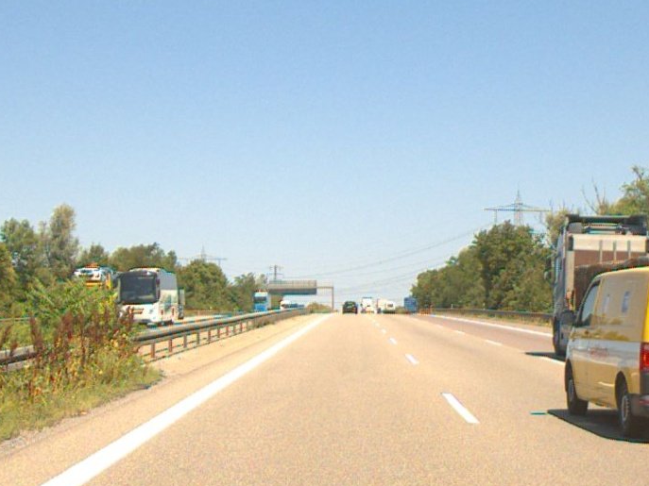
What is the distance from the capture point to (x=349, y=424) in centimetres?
1837

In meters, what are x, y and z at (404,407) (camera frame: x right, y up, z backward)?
(1.13, -2.19, -21.26)

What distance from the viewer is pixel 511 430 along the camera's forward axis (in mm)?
17849

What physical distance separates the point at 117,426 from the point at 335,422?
2.77 meters

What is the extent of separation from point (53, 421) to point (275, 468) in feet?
20.6

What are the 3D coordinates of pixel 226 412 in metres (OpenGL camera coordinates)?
(-1.28, -2.12, -19.86)

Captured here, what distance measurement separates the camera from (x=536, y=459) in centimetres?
1458

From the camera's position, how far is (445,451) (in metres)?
15.3

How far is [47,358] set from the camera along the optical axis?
68.5 ft

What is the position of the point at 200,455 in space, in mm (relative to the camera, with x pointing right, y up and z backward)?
(-1199, -1962, -14719)

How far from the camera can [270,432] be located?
17.3 meters

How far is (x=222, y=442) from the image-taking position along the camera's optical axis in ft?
52.4

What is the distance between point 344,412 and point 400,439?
357 cm

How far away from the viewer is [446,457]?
14.7 metres

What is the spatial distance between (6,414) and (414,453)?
5.87 m

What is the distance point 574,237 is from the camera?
4207 cm

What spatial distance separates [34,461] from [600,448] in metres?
5.82
